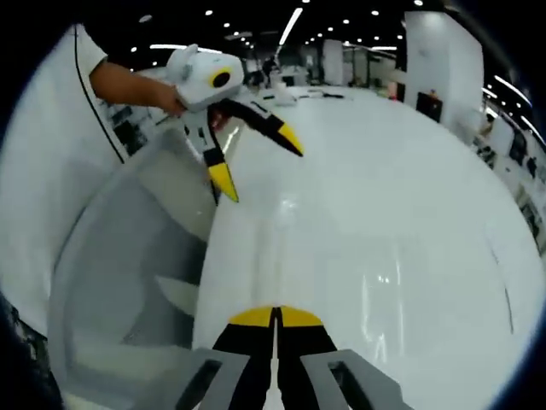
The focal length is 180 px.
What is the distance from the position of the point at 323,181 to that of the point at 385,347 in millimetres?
296

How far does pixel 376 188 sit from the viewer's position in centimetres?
30.9

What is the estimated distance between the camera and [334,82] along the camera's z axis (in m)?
3.759

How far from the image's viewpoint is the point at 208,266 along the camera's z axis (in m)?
0.236

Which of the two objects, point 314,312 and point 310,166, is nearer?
point 314,312

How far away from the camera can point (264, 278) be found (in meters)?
0.219

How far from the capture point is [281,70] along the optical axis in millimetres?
3729

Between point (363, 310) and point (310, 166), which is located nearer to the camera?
point (363, 310)

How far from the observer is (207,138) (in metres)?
0.193

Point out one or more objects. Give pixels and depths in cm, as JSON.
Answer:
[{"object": "bag", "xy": [388, 278], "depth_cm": 19.4}]

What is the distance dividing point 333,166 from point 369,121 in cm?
43.2

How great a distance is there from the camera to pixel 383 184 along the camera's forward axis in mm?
315

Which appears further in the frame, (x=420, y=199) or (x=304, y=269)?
(x=420, y=199)

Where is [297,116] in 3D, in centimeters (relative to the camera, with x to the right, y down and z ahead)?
(9.3, -39.9, 62.6)

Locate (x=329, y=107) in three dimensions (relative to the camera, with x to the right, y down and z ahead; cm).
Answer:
(27.3, -53.8, 72.6)

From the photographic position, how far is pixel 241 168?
39.4 centimetres

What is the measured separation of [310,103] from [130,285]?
99.5cm

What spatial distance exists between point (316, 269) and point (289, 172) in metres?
0.218
